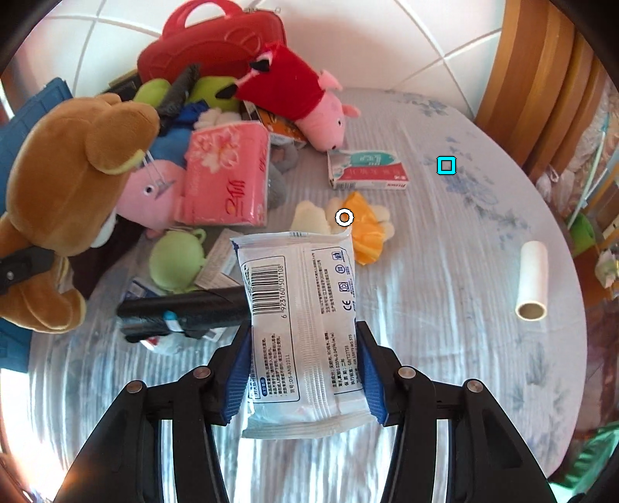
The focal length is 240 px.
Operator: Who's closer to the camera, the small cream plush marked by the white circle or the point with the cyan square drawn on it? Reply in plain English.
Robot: The small cream plush marked by the white circle, I think.
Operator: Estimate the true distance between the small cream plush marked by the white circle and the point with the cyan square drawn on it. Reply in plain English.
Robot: Looks like 253 millimeters.
